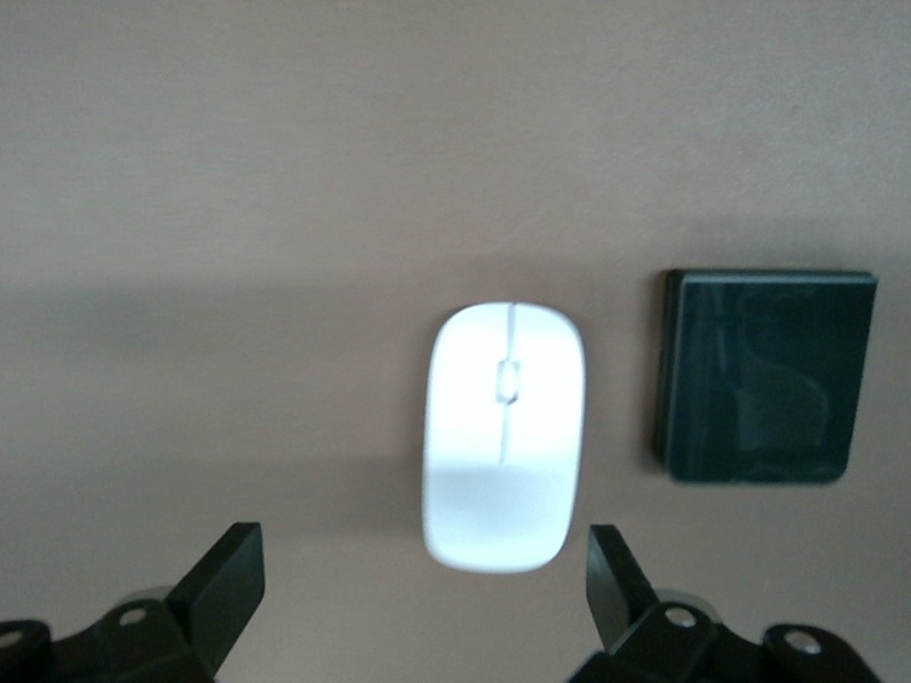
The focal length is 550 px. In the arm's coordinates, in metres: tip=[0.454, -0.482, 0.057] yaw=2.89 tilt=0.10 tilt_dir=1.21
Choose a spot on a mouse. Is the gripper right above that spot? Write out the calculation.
Mouse: pixel (504, 413)
Spot straight below the gripper: (433, 490)
Offset right in the picture ≈ 0.026 m
Offset up in the picture ≈ 0.031 m
Picture right, in the arm's axes = (cos(yaw), sin(yaw)) = (cos(2.89), sin(2.89)) = (-0.969, 0.249)
Picture up, in the arm's axes = (-sin(yaw), cos(yaw)) = (-0.249, -0.969)
Move = offset right × picture right + offset up × picture up = 0.026 × (-0.969, 0.249) + 0.031 × (-0.249, -0.969) = (-0.033, -0.024) m
New position = tip + move = (0.454, -0.482) + (-0.033, -0.024) = (0.421, -0.506) m
Distance to move = √((-0.033)² + (-0.024)²) = 0.041 m
Lined up (within 0.02 m)? 0.041 ≥ 0.02, so no
